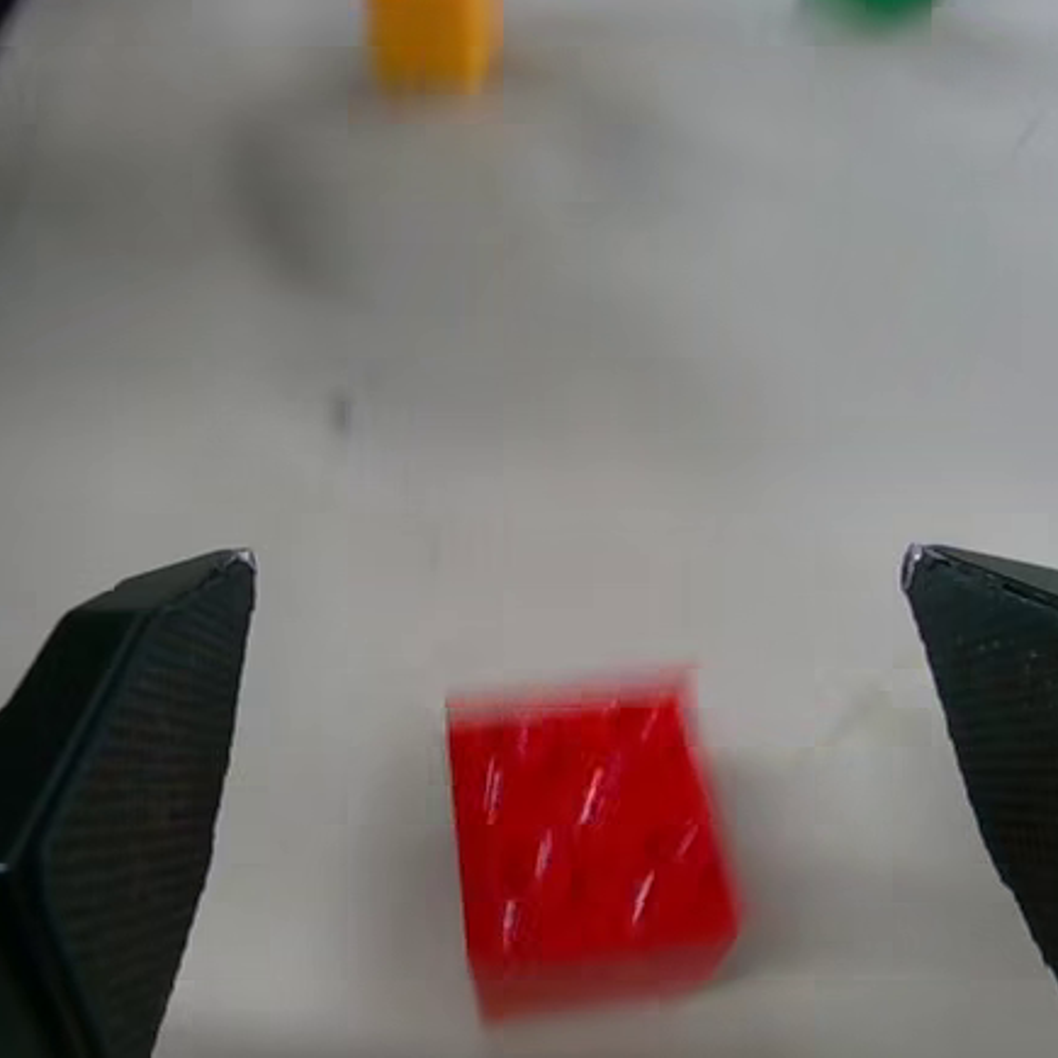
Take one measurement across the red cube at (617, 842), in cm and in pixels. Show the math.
Actual size ~ 2.9 cm
Edges: (459, 863), (718, 830)
Size in the image = sqrt((718 - 459)**2 + (863 - 830)**2) = 261 px
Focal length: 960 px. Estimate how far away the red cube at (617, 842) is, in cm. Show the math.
Depth = focal length * actual size / size in the image = 960 * 2.9 / 261 = 10.7 cm
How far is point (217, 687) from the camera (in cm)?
8.9
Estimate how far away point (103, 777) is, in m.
0.064
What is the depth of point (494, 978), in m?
0.104
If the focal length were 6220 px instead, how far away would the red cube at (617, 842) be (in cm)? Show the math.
Depth = focal length * actual size / size in the image = 6220 * 2.9 / 261 = 69.1 cm
